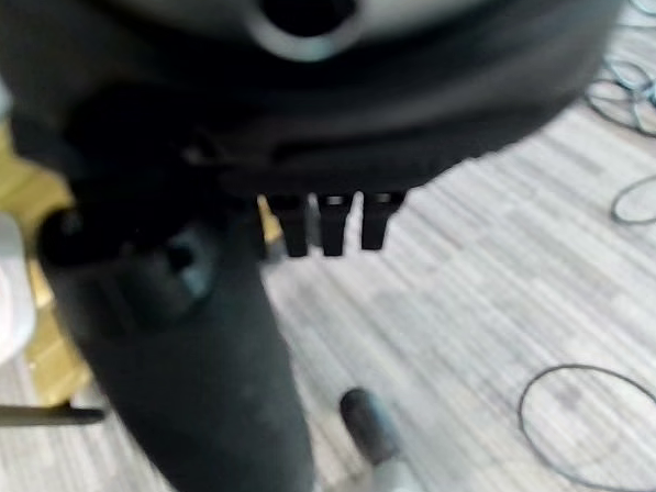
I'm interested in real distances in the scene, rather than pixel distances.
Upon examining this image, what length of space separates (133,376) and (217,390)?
1.6 centimetres

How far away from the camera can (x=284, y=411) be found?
0.277ft

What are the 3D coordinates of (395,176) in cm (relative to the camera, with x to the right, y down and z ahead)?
(1.3, -1.3, 6.2)

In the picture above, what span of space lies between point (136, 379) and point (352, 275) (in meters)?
0.559

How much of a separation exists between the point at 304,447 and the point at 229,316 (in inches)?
2.27

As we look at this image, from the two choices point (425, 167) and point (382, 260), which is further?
point (382, 260)

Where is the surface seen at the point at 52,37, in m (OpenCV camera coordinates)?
(-0.034, -0.026, 0.040)

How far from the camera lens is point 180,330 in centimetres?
6.0

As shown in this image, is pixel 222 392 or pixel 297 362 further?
pixel 297 362

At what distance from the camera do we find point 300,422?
0.307ft

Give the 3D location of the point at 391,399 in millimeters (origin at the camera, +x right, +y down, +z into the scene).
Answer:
(100, 245, 513)

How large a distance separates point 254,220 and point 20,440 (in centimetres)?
87.3

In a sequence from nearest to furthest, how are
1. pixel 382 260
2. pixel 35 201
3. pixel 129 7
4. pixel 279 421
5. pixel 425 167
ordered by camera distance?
pixel 129 7 < pixel 425 167 < pixel 279 421 < pixel 35 201 < pixel 382 260

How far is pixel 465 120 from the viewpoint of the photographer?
0.167 feet

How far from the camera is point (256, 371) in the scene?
0.243 ft

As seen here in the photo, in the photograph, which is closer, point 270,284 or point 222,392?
point 222,392

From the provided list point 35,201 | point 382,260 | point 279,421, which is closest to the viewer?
point 279,421

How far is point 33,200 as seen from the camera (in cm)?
42.7

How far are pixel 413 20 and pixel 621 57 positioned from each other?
0.927 metres

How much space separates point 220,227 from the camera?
6.4cm

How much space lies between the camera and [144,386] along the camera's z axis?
0.063 m

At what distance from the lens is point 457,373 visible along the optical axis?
0.510m

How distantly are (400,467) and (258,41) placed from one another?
22.11 inches
